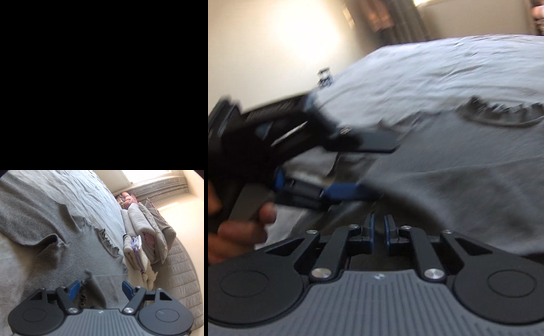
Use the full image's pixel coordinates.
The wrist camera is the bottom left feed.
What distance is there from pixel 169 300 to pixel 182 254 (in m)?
1.342

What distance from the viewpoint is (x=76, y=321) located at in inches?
2.02

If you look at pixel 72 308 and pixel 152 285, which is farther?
pixel 152 285

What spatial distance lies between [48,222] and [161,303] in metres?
0.202

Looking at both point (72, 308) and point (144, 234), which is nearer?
point (72, 308)

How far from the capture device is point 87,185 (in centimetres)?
43.1

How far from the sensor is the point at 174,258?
3.132 ft

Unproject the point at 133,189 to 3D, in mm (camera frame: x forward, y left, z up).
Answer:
(1733, -799, 1711)

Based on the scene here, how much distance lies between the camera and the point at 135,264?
557 mm

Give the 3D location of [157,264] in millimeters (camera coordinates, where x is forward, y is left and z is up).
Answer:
(1024, -705, -48)

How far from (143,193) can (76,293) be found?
264.0 cm

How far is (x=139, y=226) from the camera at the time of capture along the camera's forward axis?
29.29 inches

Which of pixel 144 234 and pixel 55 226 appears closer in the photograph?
pixel 55 226

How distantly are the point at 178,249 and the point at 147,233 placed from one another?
0.723 metres

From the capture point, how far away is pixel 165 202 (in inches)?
66.58

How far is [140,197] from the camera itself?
6.272 ft

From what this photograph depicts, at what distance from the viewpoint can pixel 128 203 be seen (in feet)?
5.104
